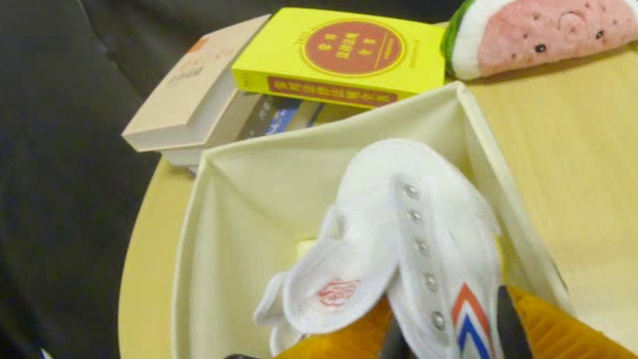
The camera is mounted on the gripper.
Tell me how far into the scene the open cream fabric storage box @ <239, 198> sits, measured from the camera.
Answer:
27.9 cm.
the depth at the watermelon-slice plush @ <544, 18>?
Answer:
29.7 cm.
How far is the spot at <454, 48> from where the picture was taken?
Answer:
37.4 cm.
Looking at this photo, what's the depth of the spot at <249, 208>?
Answer:
28.8 cm.
